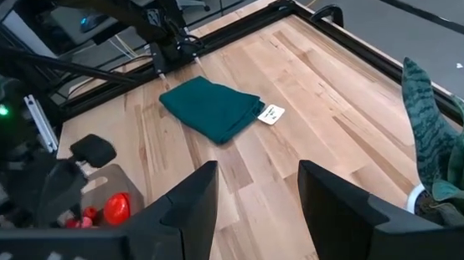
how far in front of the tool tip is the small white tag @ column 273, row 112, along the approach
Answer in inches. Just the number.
16.6
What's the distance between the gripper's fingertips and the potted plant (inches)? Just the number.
8.7
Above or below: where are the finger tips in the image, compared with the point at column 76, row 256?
above
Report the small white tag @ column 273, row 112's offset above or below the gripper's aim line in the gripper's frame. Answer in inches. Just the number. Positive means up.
-4.4
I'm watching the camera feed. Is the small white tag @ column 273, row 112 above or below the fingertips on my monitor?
above
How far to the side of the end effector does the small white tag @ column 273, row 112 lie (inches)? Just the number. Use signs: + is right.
2.4
